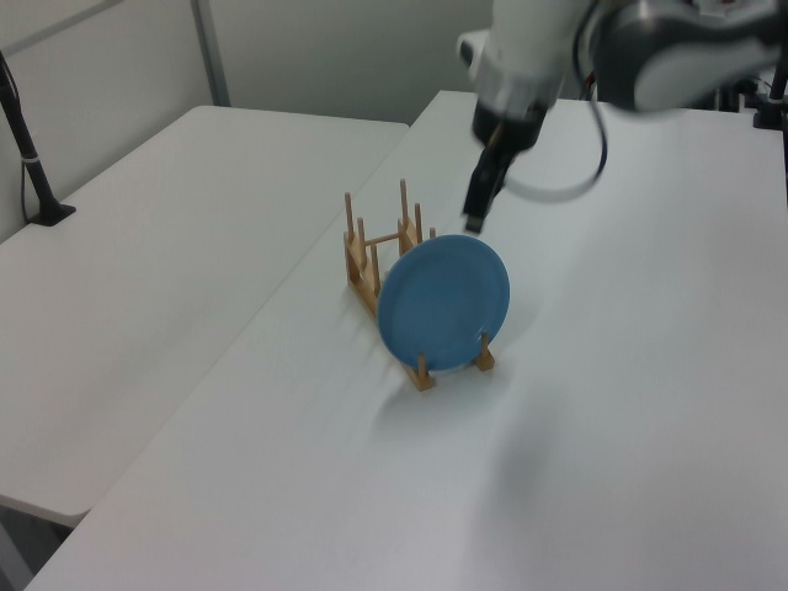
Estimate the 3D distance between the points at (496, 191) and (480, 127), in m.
0.078
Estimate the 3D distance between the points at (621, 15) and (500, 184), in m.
0.238
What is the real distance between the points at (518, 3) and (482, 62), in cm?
8.9
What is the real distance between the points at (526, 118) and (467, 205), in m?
0.114
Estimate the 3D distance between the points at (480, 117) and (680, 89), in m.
0.217
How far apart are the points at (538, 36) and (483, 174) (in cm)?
16.0
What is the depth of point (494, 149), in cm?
81.7
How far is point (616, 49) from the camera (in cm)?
65.0
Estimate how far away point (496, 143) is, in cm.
81.0
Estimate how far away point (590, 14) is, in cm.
70.4
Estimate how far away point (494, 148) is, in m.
0.816
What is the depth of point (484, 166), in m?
0.833
